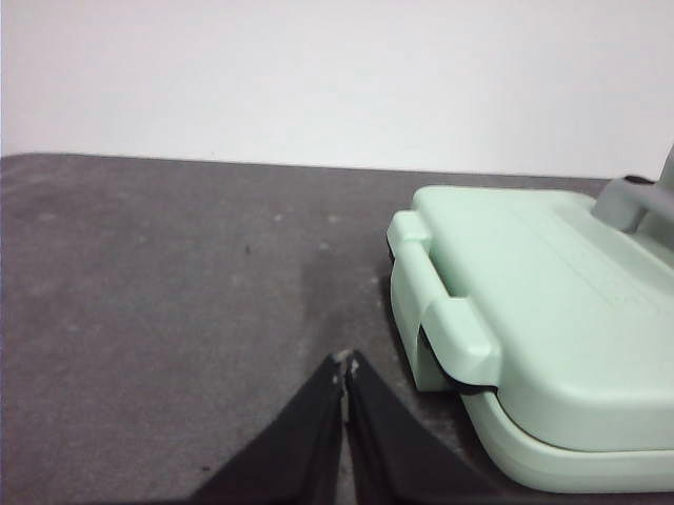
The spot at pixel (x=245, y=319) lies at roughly 35.4 cm from the camera.
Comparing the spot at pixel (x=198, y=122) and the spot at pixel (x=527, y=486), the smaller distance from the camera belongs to the spot at pixel (x=527, y=486).
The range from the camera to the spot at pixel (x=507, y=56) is 67.9 cm.
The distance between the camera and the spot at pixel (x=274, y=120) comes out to 67.1 cm.
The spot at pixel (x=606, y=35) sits 68.2 cm from the camera.
